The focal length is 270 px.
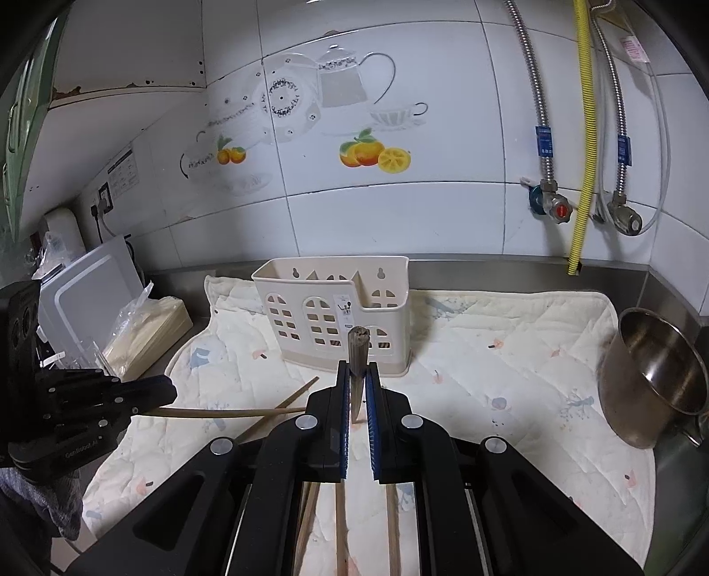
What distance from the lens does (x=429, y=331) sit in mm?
400

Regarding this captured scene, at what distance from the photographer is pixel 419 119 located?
29.7cm

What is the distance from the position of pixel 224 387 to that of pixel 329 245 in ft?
0.911

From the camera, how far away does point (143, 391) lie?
0.144 m

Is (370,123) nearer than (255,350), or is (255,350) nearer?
(370,123)

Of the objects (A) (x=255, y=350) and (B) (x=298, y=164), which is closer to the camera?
(B) (x=298, y=164)

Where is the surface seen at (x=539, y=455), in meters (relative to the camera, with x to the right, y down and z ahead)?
(0.193, 0.161, 0.201)

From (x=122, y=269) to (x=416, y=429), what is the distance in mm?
685

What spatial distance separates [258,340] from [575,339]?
52.4 centimetres

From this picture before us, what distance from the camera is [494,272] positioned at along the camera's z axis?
0.356m

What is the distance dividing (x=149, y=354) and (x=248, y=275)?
27.2 cm

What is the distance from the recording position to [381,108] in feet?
0.987

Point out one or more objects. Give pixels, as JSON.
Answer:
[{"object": "steel pot", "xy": [652, 377]}]

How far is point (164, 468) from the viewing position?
234 millimetres

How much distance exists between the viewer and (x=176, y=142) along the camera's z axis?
1.271ft

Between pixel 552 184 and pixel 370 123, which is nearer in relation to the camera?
pixel 552 184

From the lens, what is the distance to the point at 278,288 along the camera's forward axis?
1.056ft

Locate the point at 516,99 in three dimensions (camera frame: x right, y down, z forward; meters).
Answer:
(0.217, -0.268, 0.238)
